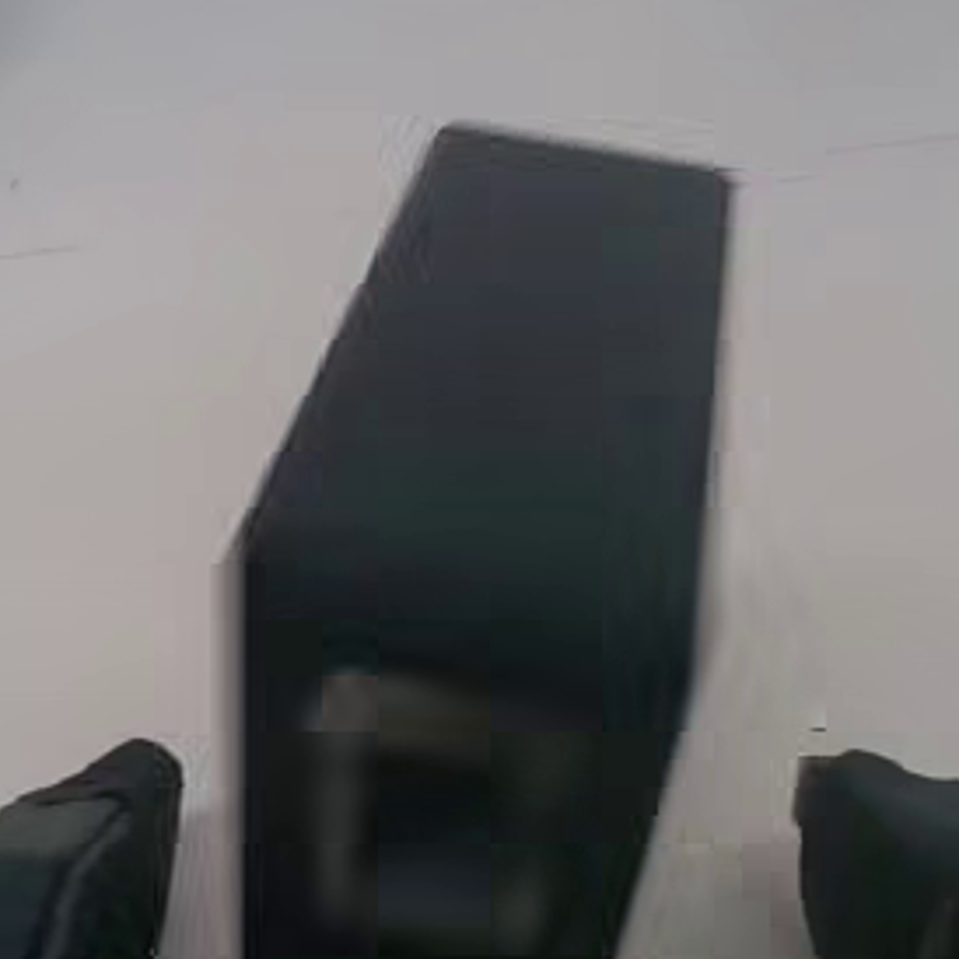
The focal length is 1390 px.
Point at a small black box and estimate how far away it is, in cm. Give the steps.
Location: (488, 680)
Endpoints: (242, 663), (678, 733)
Size in the image = sqrt((678 - 242)**2 + (733 - 663)**2) = 442 px
True size ~ 2.1 cm
Distance from the camera = focal length * true size / size in the image = 1390 * 2.1 / 442 = 6.6 cm
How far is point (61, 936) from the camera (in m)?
0.075
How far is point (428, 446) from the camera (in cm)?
6.9
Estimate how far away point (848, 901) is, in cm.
9.4
